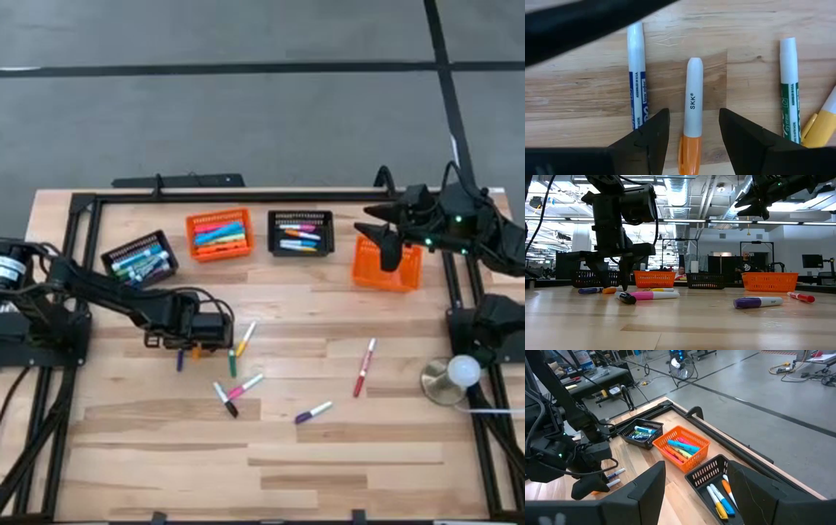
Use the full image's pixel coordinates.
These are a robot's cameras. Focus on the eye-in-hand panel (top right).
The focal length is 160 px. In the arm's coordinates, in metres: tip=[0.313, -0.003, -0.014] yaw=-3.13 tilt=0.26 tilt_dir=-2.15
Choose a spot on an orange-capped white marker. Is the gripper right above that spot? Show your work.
Orange-capped white marker: at (692, 107)
Going straight down, the gripper lands at: (696, 116)
Offset right in the picture ≈ -0.004 m
Offset up in the picture ≈ 0.009 m
Picture right, in the arm's axes = (cos(yaw), sin(yaw)) = (cos(-3.13), sin(-3.13)) = (-1.000, -0.012)
Picture up, in the arm's axes = (-sin(yaw), cos(yaw)) = (0.012, -1.000)
Move = offset right × picture right + offset up × picture up = -0.004 × (-1.000, -0.012) + 0.009 × (0.012, -1.000) = (0.004, -0.009) m
Goal = tip + move = (0.313, -0.003) + (0.004, -0.009) = (0.317, -0.012) m
Distance to move = √(0.004² + (-0.009)²) = 0.010 m
Lined up (within 0.02 m)? 0.010 < 0.02, so yes
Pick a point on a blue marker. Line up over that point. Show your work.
Blue marker: at (637, 77)
Going straight down, the gripper lands at: (696, 116)
Offset right in the picture ≈ -0.038 m
Offset up in the picture ≈ 0.028 m
Picture right, in the arm's axes = (cos(yaw), sin(yaw)) = (cos(-3.13), sin(-3.13)) = (-1.000, -0.012)
Picture up, in the arm's axes = (-sin(yaw), cos(yaw)) = (0.012, -1.000)
Move = offset right × picture right + offset up × picture up = -0.038 × (-1.000, -0.012) + 0.028 × (0.012, -1.000) = (0.038, -0.028) m
Goal = tip + move = (0.313, -0.003) + (0.038, -0.028) = (0.351, -0.031) m
Distance to move = √(0.038² + (-0.028)²) = 0.047 m
Lined up before the move (within 0.02 m)? 0.047 ≥ 0.02, so no
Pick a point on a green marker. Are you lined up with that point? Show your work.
Green marker: at (790, 87)
Going straight down, the gripper lands at: (696, 116)
Offset right in the picture ≈ 0.063 m
Offset up in the picture ≈ 0.020 m
Picture right, in the arm's axes = (cos(yaw), sin(yaw)) = (cos(-3.13), sin(-3.13)) = (-1.000, -0.012)
Picture up, in the arm's axes = (-sin(yaw), cos(yaw)) = (0.012, -1.000)
Move = offset right × picture right + offset up × picture up = 0.063 × (-1.000, -0.012) + 0.020 × (0.012, -1.000) = (-0.063, -0.021) m
Goal = tip + move = (0.313, -0.003) + (-0.063, -0.021) = (0.250, -0.024) m
Distance to move = √((-0.063)² + (-0.021)²) = 0.066 m
Lined up (within 0.02 m)? 0.066 ≥ 0.02, so no
